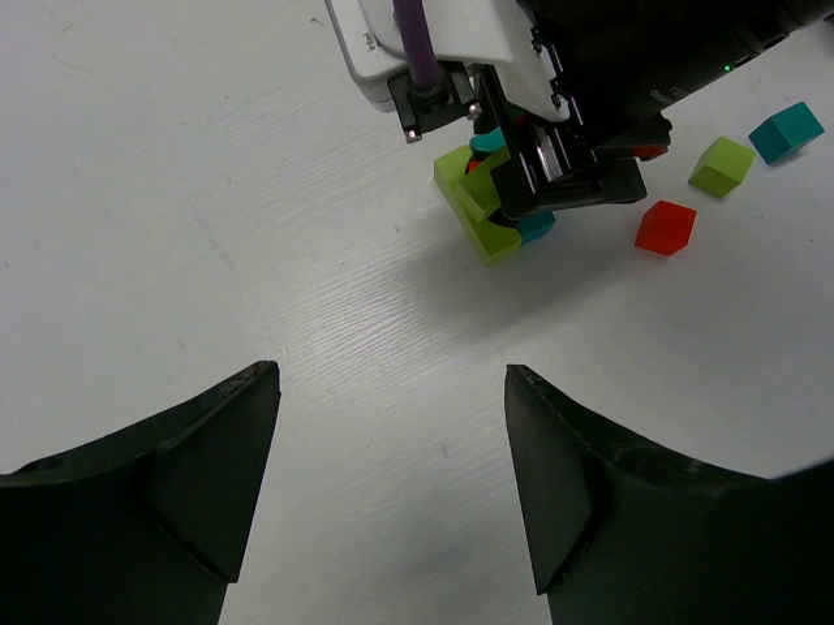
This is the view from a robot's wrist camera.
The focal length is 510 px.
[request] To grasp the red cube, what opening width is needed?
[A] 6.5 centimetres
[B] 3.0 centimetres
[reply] B
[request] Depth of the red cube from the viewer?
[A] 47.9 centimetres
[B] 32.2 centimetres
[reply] B
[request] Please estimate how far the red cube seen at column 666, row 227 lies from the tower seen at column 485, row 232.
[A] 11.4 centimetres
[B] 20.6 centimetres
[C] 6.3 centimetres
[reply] A
